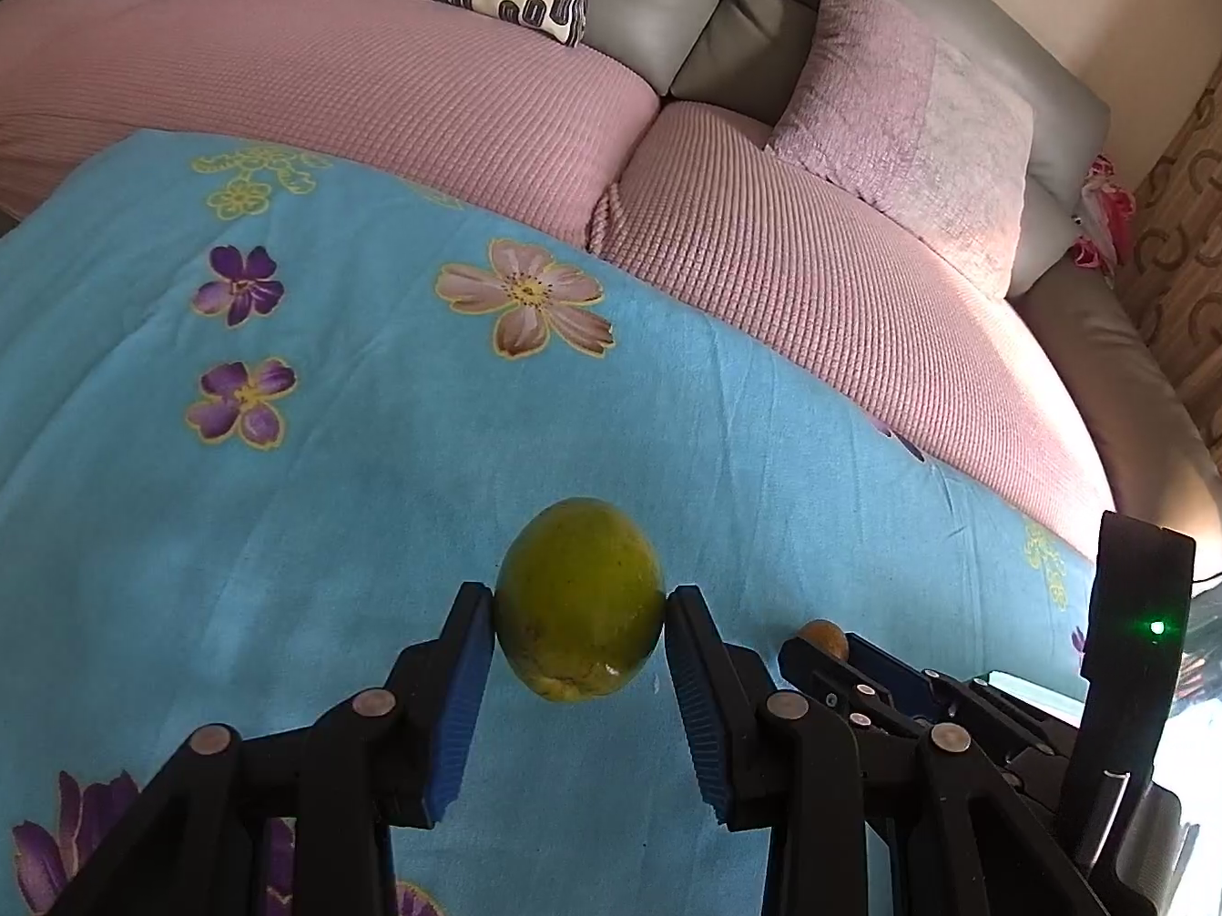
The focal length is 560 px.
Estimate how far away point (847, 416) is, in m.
0.307
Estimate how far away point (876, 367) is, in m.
0.378
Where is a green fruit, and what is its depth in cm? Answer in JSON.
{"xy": [575, 595], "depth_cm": 11.0}
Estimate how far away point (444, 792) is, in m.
0.068
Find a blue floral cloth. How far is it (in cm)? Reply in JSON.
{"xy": [207, 447], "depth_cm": 16.6}
